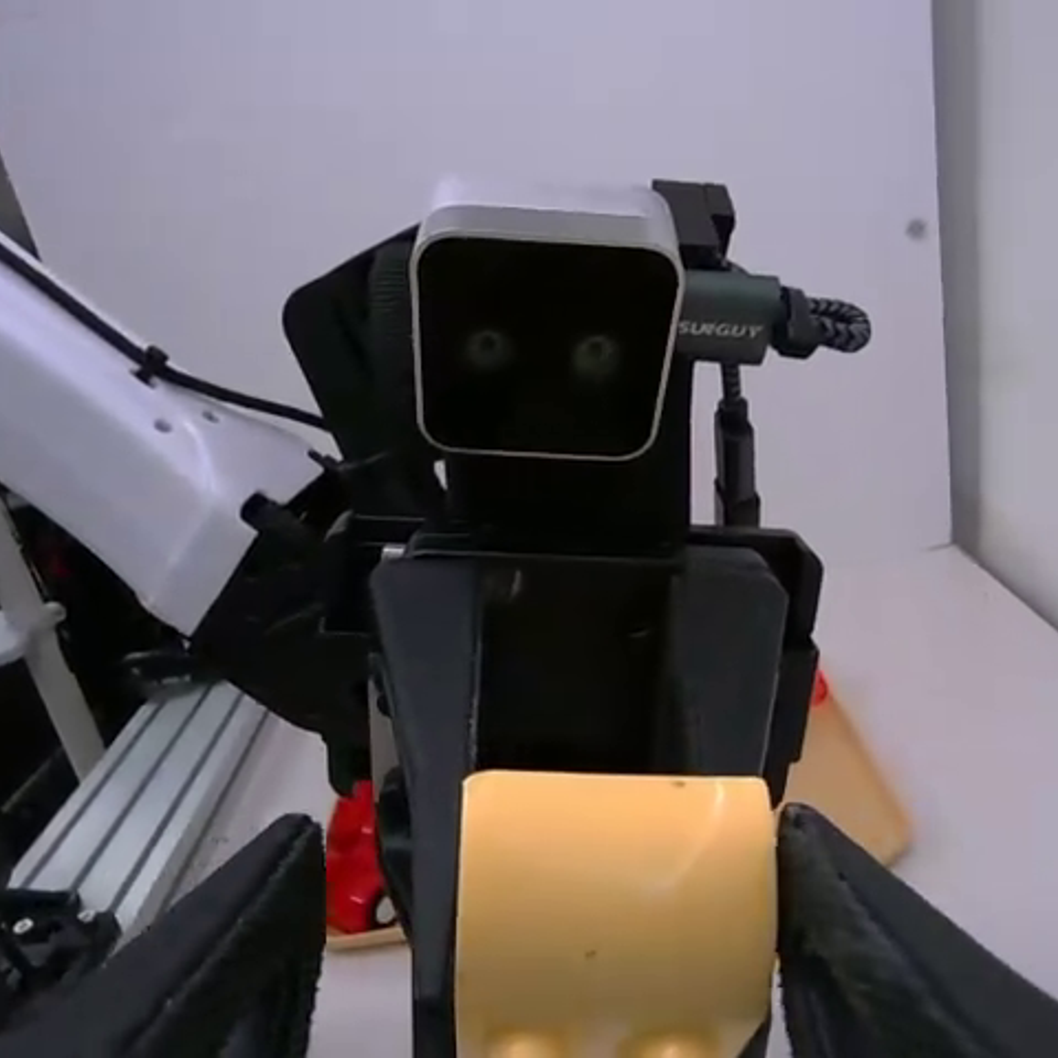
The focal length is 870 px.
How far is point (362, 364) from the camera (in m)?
0.24
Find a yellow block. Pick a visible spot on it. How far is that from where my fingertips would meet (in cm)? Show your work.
Where the fingertips would meet: pixel (546, 856), depth ≈ 9.5 cm
Yellow block: pixel (616, 904), depth ≈ 8.6 cm
Forward = object depth − fingertip depth = 8.6 − 9.5 = -0.9 cm
Right of the fingertips ≈ 0.7 cm
Down from the fingertips ≈ 0.2 cm
Total distance = √(forward² + right² + down²) = √((-0.9)² + 0.7² + 0.2²) = 1.2 cm
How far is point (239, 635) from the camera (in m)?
0.26
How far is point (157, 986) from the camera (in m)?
0.06
